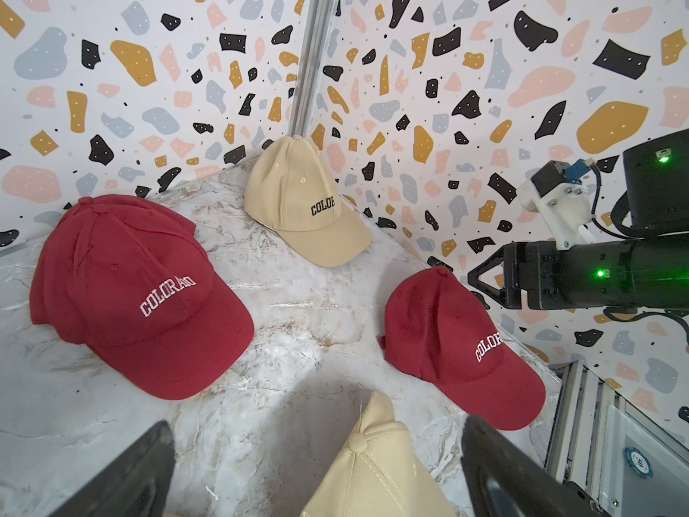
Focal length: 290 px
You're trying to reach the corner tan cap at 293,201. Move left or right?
left
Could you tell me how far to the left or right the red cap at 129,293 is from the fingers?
206 millimetres to the left
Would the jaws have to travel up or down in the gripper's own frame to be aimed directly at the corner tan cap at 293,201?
down
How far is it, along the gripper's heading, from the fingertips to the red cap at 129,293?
about 212 millimetres
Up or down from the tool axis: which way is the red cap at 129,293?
down
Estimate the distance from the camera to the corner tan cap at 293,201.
about 507 millimetres
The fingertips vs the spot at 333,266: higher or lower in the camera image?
lower
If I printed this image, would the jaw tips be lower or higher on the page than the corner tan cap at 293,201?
lower
